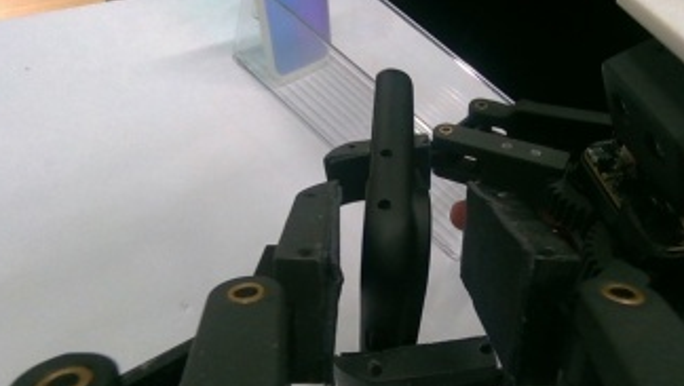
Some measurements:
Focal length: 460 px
Q: The spot at (393, 315) nearer to the lens than the spot at (70, 277)? Answer yes or no.
A: Yes
Q: Quick one: depth of the spot at (309, 368)?
A: It's roughly 78 millimeters from the lens.
Q: What is the direct line distance between the spot at (486, 209) and the spot at (70, 277)?
A: Estimated: 227 millimeters.
Q: which is nearer, the spot at (619, 306) or the spot at (486, 209)
A: Should be the spot at (619, 306).
Q: Quick one: the spot at (613, 254) or the spot at (150, 174), which is farther out from the camera?
A: The spot at (150, 174), I'd say.
